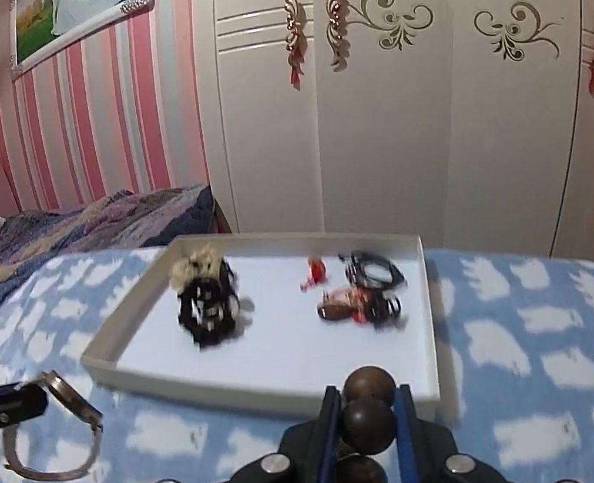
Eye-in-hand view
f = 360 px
**Question:** How distant is pixel (335, 114) from pixel (461, 122) in metres?
**Answer:** 0.380 meters

**Question:** Farther one, pixel (218, 448) or pixel (461, 122)?
**Answer:** pixel (461, 122)

**Question:** i need the depth for pixel (335, 114)
I need it in metres.
**Answer:** 1.055 meters

**Question:** Range to pixel (190, 349) in metres?
**Answer:** 0.343 meters

**Question:** Compare pixel (134, 172) with pixel (113, 369): which one is closer to the camera?
**Answer:** pixel (113, 369)

**Question:** What is the depth value of pixel (298, 417) in metres?
**Answer:** 0.257 meters

**Question:** What is the true 3D distance from pixel (218, 448) to pixel (190, 349) in metres?
**Answer:** 0.122 meters

